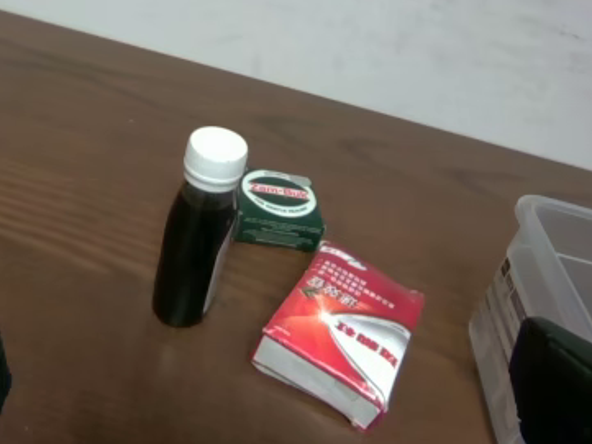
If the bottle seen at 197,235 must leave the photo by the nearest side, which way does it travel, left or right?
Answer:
left
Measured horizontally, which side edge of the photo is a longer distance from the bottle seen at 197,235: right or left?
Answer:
right
